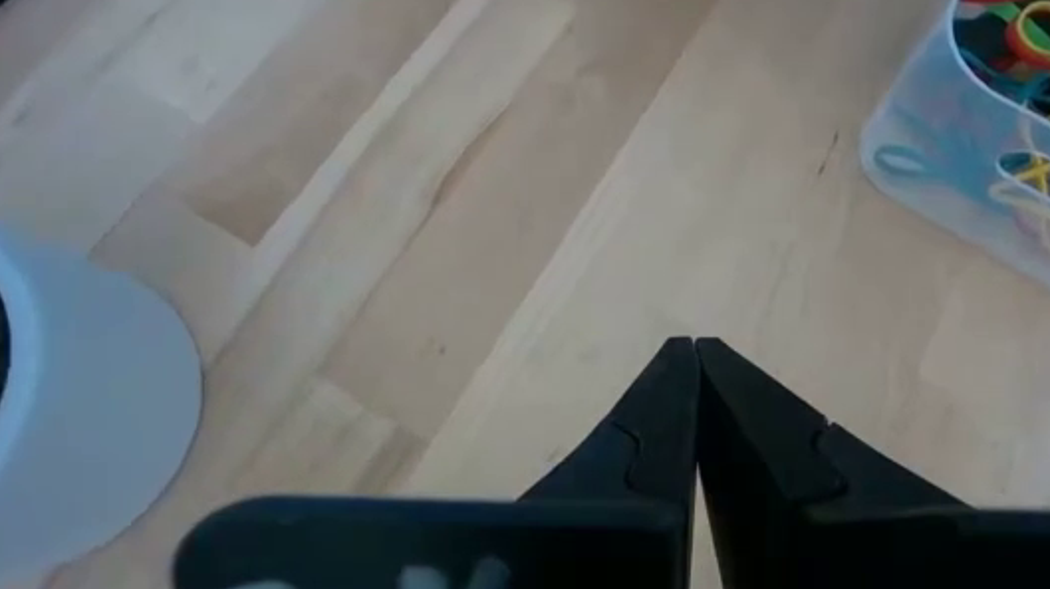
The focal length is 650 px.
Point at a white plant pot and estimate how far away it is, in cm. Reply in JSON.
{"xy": [52, 395], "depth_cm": 15.1}
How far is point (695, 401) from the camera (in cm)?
8.1
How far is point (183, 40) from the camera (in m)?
0.255
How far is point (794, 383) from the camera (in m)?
0.236
